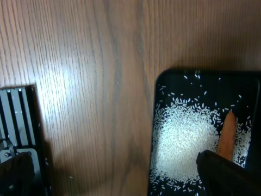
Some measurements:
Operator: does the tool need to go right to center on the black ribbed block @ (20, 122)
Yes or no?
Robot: No.
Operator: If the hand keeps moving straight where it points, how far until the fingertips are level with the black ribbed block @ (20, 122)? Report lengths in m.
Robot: 0.186 metres or so.
